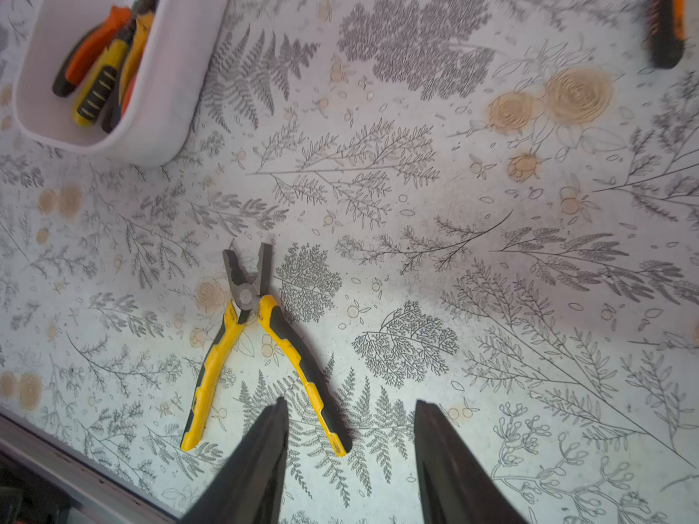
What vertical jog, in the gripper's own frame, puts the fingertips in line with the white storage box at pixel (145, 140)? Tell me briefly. Just 5.8 centimetres up.
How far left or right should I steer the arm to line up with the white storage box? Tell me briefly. Close to 17.4 centimetres left.
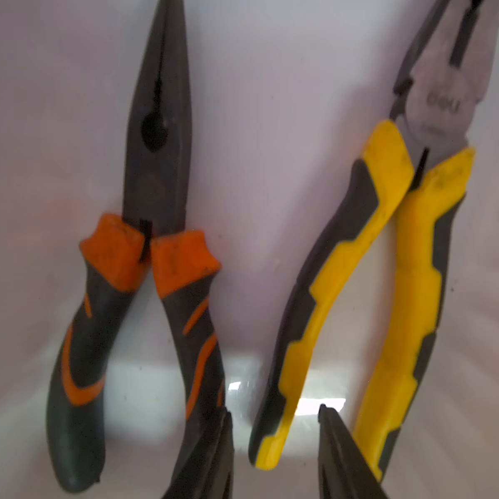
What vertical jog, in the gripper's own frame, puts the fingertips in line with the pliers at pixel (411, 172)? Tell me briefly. Just 7.2 centimetres up.
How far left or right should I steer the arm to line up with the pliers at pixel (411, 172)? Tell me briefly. Close to 3.7 centimetres right.
